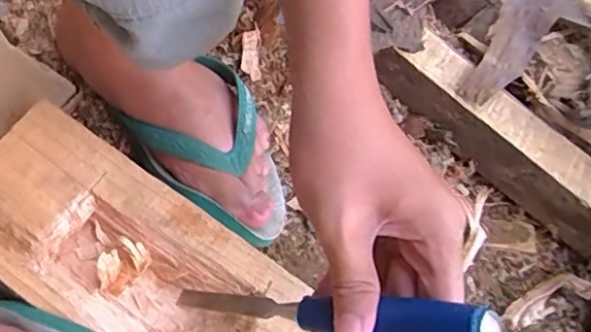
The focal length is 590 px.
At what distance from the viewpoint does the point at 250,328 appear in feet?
1.31

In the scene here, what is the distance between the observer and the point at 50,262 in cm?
38.6

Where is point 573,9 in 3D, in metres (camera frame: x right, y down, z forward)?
(0.255, -0.147, 0.558)

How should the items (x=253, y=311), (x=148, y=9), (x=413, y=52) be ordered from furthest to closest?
(x=413, y=52)
(x=253, y=311)
(x=148, y=9)

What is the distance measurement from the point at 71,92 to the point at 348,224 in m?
0.30

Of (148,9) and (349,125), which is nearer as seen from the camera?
(349,125)

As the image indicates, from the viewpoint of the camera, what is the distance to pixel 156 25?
317mm

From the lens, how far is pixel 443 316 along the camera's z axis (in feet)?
0.89

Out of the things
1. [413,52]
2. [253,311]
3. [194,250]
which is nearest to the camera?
[253,311]

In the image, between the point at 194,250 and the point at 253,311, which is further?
the point at 194,250

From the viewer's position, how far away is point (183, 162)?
1.408ft

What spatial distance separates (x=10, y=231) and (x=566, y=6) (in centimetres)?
49.7

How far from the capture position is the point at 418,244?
0.951 feet

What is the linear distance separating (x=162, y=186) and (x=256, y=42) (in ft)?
0.55

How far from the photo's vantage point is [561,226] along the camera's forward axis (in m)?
0.55

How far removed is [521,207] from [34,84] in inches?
17.19

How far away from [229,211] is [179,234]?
39 millimetres

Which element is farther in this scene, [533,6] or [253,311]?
[533,6]

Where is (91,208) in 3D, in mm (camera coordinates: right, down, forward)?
(-146, 30, 410)

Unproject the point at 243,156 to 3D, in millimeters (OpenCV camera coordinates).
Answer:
(-41, -8, 449)

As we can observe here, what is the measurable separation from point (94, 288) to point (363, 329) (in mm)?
203

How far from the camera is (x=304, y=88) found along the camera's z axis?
0.29 meters

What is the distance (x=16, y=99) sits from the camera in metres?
0.45
